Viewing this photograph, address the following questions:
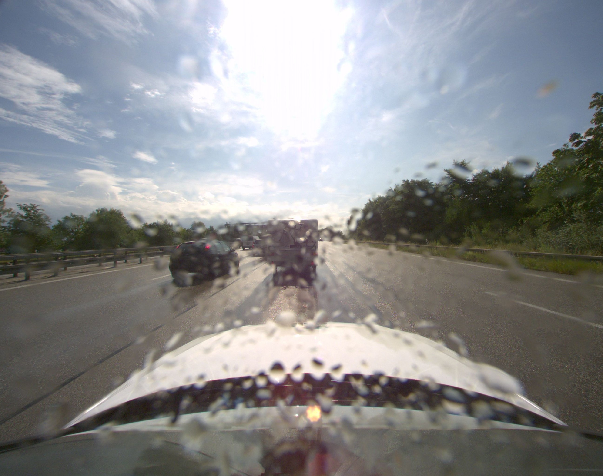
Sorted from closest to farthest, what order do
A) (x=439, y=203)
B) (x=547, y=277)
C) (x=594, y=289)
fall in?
(x=594, y=289)
(x=547, y=277)
(x=439, y=203)

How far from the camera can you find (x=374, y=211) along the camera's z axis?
150ft

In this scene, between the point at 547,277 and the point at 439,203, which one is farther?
the point at 439,203

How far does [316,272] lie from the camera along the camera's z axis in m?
9.23

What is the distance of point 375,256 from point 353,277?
10.0 meters

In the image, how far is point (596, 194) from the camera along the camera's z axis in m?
11.5

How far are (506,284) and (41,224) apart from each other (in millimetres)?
60633

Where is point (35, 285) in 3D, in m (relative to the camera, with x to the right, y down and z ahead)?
(-9.19, 1.66, 7.67)

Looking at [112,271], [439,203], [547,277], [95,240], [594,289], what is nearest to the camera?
[594,289]

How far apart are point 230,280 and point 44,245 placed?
176ft

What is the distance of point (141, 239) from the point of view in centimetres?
4964

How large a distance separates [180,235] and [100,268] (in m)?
61.4

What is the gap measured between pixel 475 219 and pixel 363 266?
16.5 meters

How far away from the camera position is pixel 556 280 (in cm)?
752

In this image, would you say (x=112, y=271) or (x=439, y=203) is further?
(x=439, y=203)

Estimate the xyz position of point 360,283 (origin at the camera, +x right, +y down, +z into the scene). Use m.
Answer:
(1.77, 1.49, 7.33)

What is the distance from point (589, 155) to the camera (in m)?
10.1

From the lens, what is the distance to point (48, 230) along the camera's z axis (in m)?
41.0

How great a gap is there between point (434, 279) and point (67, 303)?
10651mm

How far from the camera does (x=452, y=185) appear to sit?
2521cm

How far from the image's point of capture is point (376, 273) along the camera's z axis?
370 inches

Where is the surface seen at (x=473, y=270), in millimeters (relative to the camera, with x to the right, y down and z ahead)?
(7329, 1482, 9881)
